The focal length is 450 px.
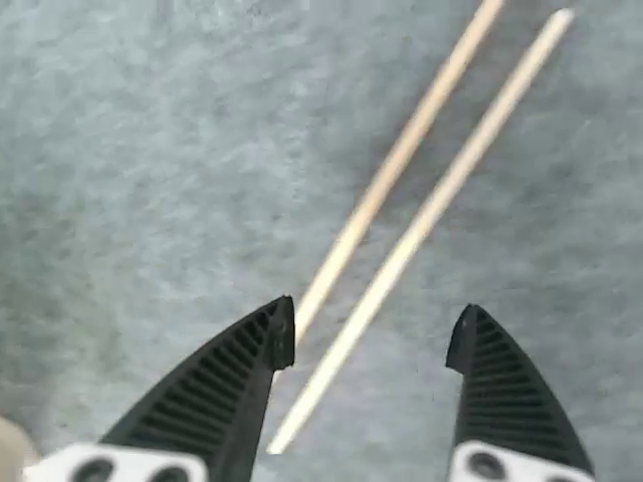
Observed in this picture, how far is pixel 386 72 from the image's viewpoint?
6.50 inches

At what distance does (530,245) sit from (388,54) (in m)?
0.086

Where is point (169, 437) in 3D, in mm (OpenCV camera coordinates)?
(-29, 35, 81)

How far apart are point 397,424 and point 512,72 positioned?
0.449 ft

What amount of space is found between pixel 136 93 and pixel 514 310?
16.6 cm

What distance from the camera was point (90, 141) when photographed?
181 millimetres

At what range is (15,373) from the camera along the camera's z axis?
19.2 centimetres

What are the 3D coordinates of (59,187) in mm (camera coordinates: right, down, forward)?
(-109, -22, 184)

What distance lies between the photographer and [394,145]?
16.6 cm

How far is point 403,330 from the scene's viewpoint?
0.172m

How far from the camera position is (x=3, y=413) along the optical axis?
0.194 m

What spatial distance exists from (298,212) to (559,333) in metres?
0.106

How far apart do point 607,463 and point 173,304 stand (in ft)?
0.579

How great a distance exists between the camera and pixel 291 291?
174 mm

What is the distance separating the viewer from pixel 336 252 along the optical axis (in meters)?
0.172

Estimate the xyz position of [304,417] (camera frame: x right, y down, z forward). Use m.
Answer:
(-0.010, 0.069, 0.179)

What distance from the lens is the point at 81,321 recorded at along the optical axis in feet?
0.609

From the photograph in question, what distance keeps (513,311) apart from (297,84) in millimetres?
116
